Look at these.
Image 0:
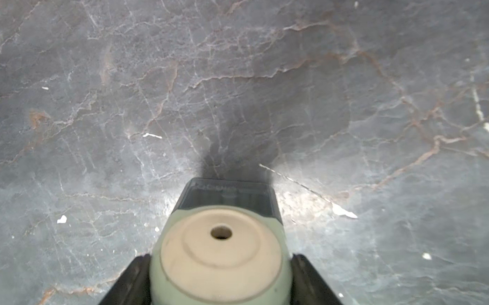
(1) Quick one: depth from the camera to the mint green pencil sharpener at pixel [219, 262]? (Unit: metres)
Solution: 0.087 metres
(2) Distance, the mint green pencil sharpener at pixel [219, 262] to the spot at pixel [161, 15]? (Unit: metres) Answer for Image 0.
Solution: 0.135 metres
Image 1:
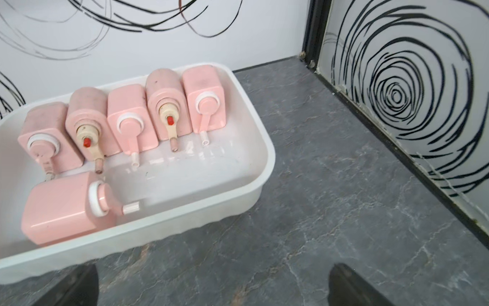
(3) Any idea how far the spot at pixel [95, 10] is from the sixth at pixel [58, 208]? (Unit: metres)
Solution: 0.336 metres
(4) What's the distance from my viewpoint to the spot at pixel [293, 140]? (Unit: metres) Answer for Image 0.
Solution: 0.152 metres
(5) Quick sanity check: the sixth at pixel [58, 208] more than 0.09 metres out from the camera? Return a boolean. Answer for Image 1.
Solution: true
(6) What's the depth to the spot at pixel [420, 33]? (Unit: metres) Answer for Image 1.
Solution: 0.348 metres
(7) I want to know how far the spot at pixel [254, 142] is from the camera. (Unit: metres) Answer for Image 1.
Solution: 0.311 metres
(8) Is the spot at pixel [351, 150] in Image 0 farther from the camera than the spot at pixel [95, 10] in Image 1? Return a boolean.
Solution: false
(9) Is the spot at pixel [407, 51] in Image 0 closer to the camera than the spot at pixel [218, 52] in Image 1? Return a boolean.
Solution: true
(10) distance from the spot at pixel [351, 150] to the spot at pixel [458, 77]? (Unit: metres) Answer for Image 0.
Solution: 0.062 metres
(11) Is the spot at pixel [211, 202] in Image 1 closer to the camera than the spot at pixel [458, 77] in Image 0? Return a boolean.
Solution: false
